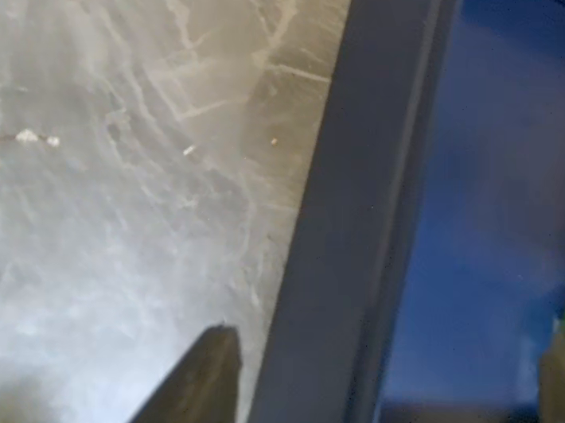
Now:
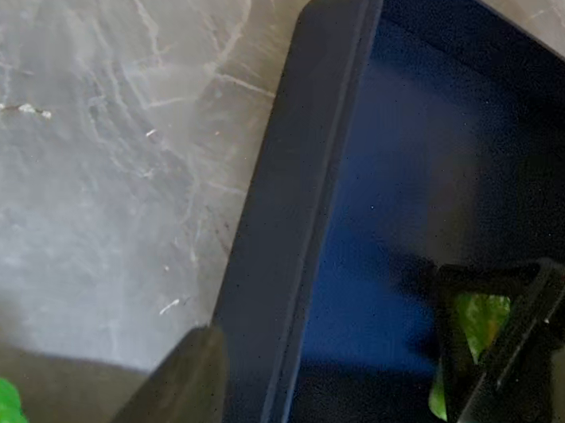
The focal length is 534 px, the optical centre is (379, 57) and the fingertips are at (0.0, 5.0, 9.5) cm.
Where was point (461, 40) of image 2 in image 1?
out of view
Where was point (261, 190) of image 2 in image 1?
[313, 203]
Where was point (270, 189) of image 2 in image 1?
[325, 201]
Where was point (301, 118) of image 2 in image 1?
[362, 105]
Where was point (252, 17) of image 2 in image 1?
out of view
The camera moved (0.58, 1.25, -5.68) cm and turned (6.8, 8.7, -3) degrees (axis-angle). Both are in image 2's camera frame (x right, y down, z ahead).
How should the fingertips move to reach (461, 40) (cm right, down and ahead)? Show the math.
Match in image 1: out of view, so can't triangulate
Estimated depth: about 26.7 cm
Right of the camera = (x - centre x) * depth / focal length = (461 - 379) * 26.7 / 534 = 4.1 cm
Down from the camera = (y - centre y) * depth / focal length = (40 - 57) * 26.7 / 534 = -0.8 cm
Offset = (right, down, depth) - fingertips = (4.1, -0.8, 26.7) - (0.0, 5.0, 9.5) = (4.1, -5.8, 17.2) cm
Between the fingers? no
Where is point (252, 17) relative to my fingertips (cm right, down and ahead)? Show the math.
Match in image 1: out of view, so can't triangulate
Estimated depth: about 22.3 cm
Right of the camera = (x - centre x) * depth / focal length = (252 - 379) * 22.3 / 534 = -5.3 cm
Down from the camera = (y - centre y) * depth / focal length = (17 - 57) * 22.3 / 534 = -1.7 cm
Offset = (right, down, depth) - fingertips = (-5.3, -1.7, 22.3) - (0.0, 5.0, 9.5) = (-5.3, -6.7, 12.8) cm
Between the fingers? no
